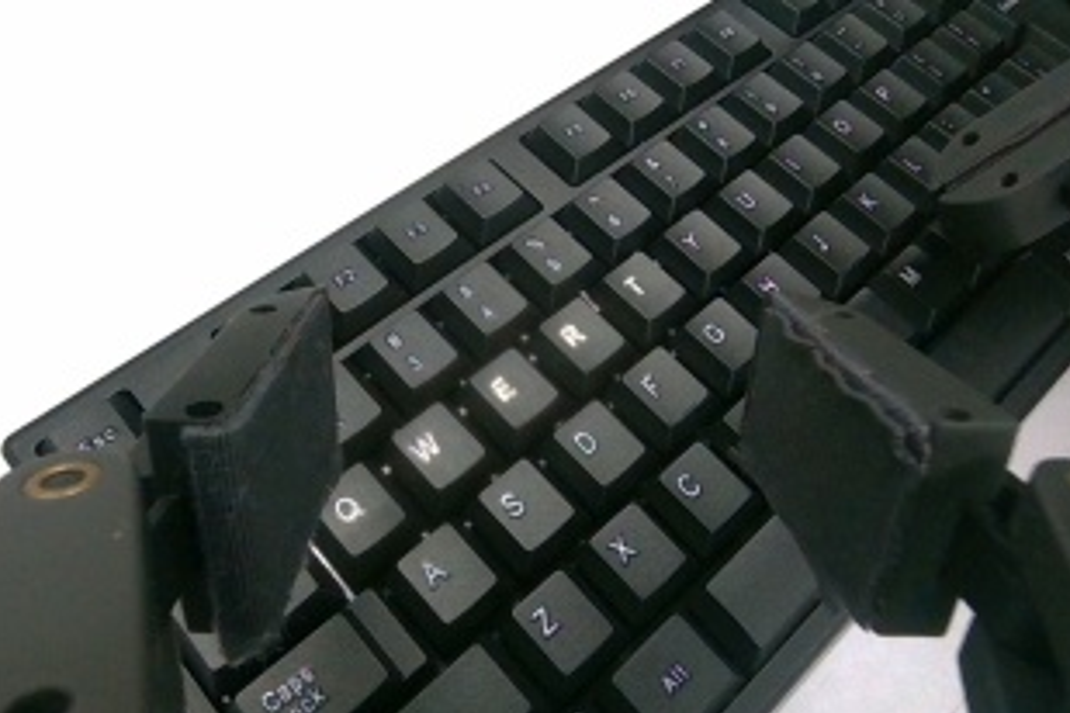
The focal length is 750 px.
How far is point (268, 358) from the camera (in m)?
0.089
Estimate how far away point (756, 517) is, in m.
0.144
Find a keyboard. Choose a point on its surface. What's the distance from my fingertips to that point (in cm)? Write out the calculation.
Where the fingertips would meet: pixel (525, 382), depth ≈ 10.8 cm
Keyboard: pixel (559, 621), depth ≈ 12.8 cm
Forward = object depth − fingertip depth = 12.8 − 10.8 = 2.0 cm
Right of the fingertips ≈ 0.7 cm
Down from the fingertips ≈ 4.0 cm
Straight-line distance = √(forward² + right² + down²) = √(2.0² + 0.7² + 4.0²) = 4.5 cm
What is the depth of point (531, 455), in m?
0.145
